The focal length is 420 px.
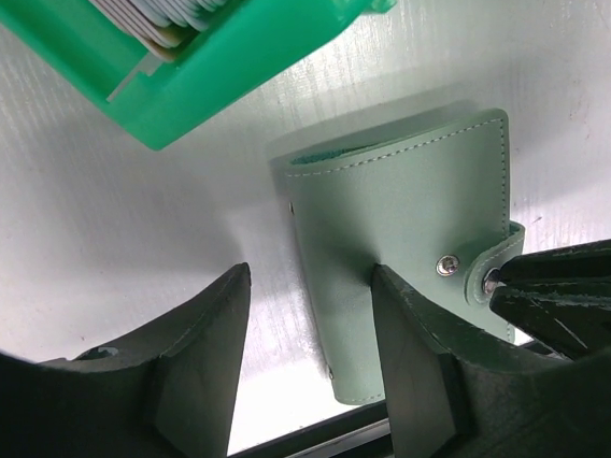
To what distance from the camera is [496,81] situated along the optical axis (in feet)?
0.48

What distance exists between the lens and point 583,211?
18.2 centimetres

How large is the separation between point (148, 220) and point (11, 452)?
10.6cm

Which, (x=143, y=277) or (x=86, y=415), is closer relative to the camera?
(x=86, y=415)

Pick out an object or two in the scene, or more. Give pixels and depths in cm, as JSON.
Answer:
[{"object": "grey-green card holder", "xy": [409, 218], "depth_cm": 14.2}, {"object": "black base rail", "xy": [323, 449], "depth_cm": 21.2}, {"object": "bright green bin", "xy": [237, 57], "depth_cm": 6.9}]

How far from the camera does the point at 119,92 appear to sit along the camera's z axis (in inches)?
3.46

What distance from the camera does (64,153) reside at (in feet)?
0.41

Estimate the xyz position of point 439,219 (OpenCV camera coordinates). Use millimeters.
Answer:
(46, -3, 146)

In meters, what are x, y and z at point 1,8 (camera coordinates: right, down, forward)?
(-0.057, -0.041, 0.079)

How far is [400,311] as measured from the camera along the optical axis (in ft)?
0.33

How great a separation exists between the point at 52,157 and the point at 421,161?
0.11 m

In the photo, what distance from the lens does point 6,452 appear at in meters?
0.04

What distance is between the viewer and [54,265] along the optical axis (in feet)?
0.45

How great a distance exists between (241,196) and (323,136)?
0.03m

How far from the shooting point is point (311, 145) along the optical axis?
0.14m

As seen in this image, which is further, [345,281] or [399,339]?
[345,281]

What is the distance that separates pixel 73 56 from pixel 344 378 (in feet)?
0.48

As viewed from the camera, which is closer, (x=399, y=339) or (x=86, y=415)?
(x=86, y=415)
